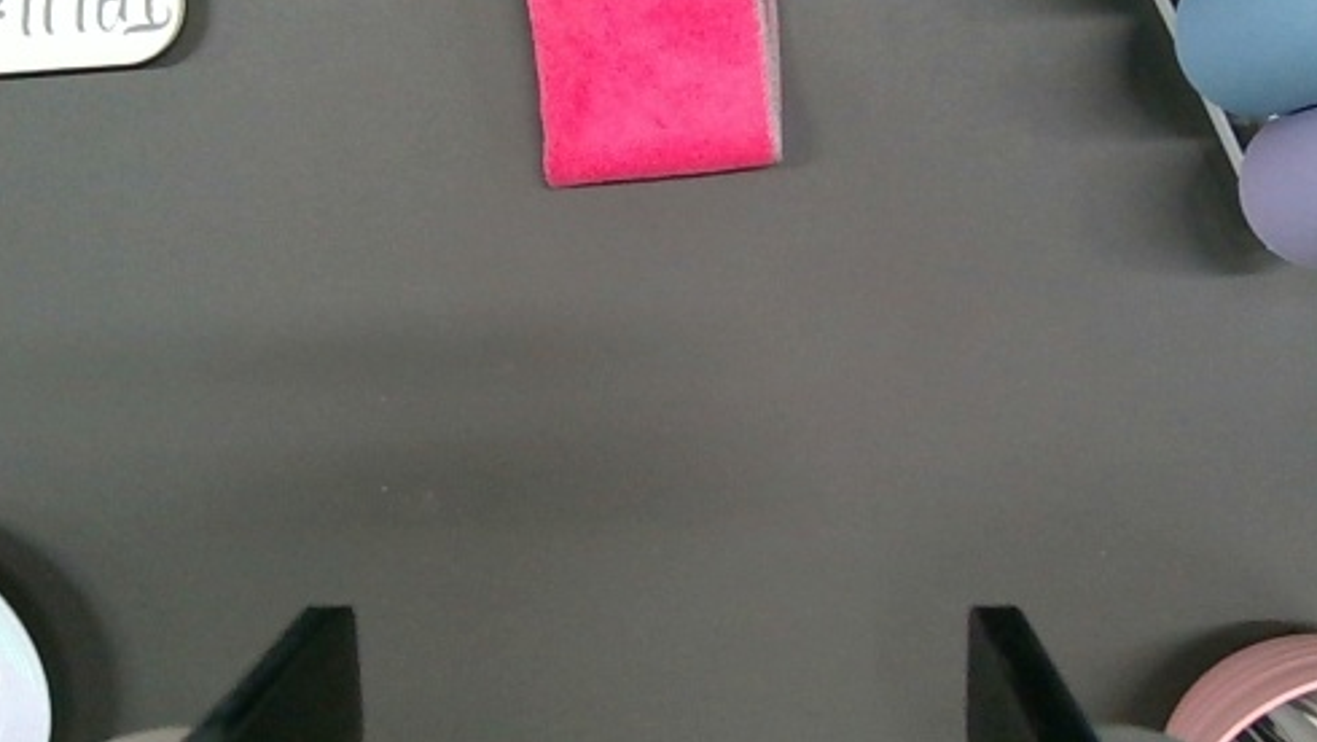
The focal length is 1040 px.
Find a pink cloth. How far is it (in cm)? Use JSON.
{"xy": [651, 57], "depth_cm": 51.4}
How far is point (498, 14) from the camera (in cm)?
53.2
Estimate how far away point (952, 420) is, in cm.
57.2
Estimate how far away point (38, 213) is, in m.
0.562
